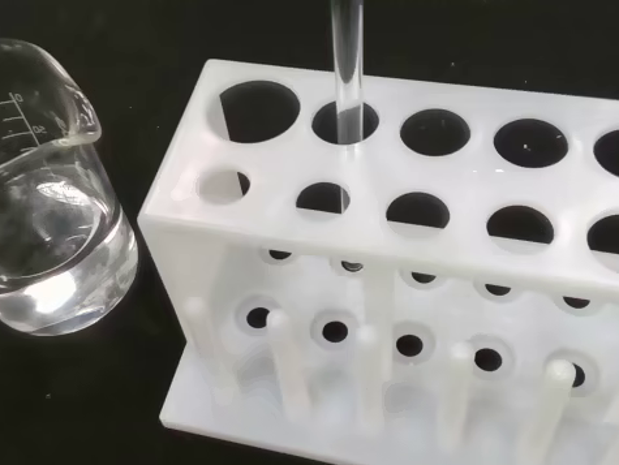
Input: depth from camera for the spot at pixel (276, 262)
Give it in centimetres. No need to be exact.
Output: 32 centimetres
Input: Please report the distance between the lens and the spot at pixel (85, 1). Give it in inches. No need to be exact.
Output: 17 inches
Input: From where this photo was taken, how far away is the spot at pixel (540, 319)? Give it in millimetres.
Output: 299 millimetres
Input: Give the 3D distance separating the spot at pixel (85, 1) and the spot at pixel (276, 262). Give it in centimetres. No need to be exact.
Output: 21 centimetres
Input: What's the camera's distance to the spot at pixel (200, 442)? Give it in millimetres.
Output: 286 millimetres
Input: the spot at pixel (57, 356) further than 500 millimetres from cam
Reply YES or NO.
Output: NO
